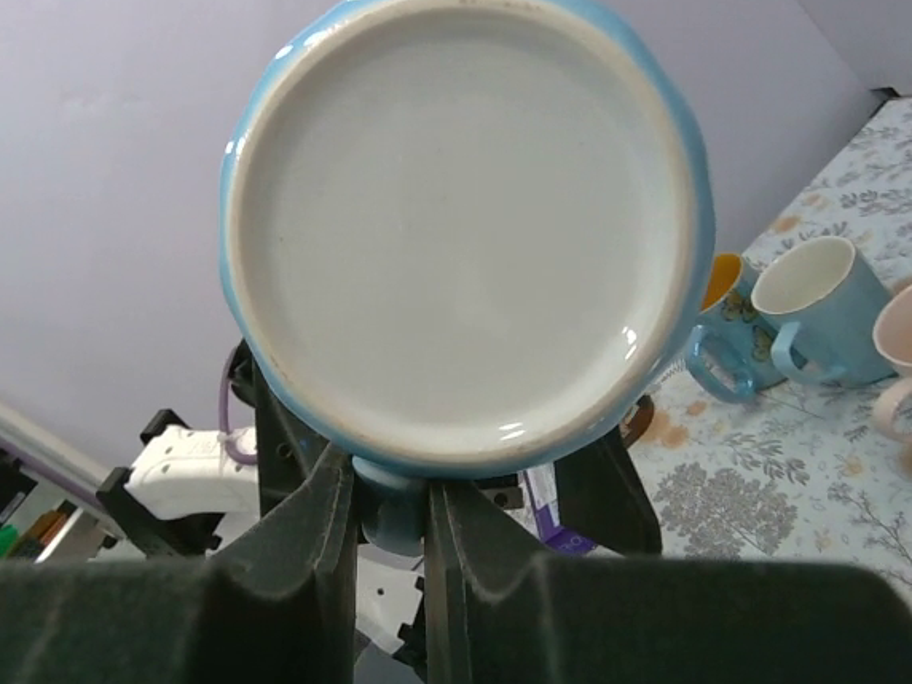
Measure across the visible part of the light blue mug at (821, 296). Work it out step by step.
Actual size ≈ 11.8 cm
Edge pixels: (819, 238), (825, 381)
Apparent size = √((825 - 819)² + (381 - 238)²) = 143 px
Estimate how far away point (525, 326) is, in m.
0.09
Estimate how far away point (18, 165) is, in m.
0.72
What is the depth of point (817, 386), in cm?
56.0
